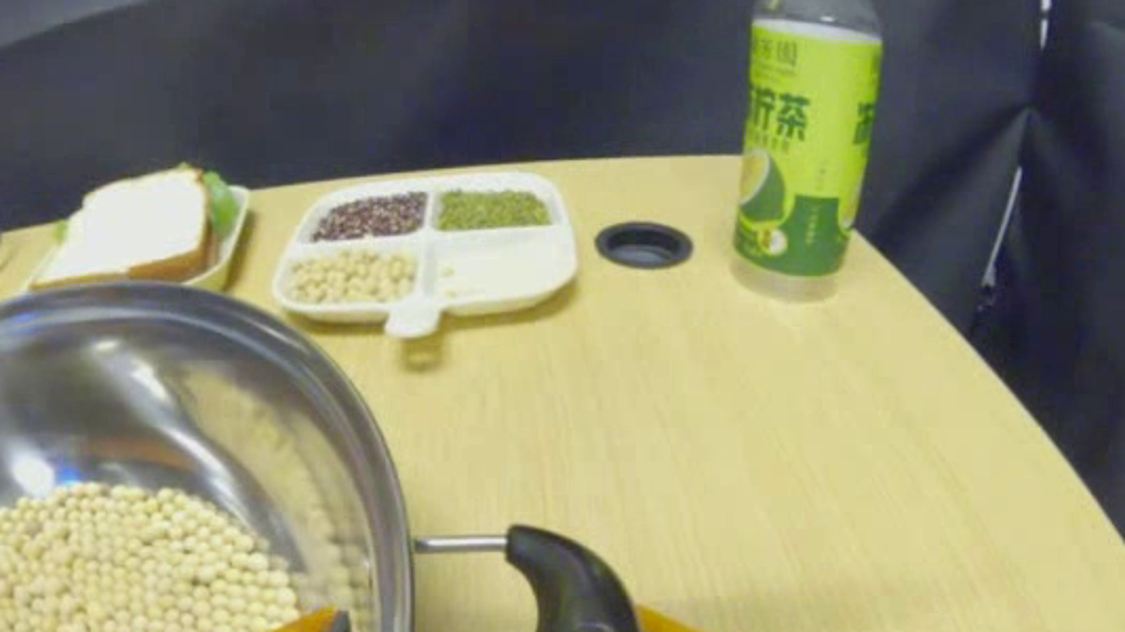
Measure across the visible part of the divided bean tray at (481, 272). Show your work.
Actual size ≈ 16.6 cm
Opposite edges: (275, 270), (575, 242)
Size in the image = √((575 − 275)² + (270 − 242)²) = 301 px
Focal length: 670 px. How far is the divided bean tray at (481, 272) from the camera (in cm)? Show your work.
Depth = focal length × actual size ÷ size in the image = 670 × 16.6 ÷ 301 = 37.0 cm
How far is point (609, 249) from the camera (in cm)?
36.9
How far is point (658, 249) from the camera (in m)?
0.368
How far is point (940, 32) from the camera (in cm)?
48.3
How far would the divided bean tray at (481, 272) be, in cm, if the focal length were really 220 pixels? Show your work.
Depth = focal length × actual size ÷ size in the image = 220 × 16.6 ÷ 301 = 12.1 cm
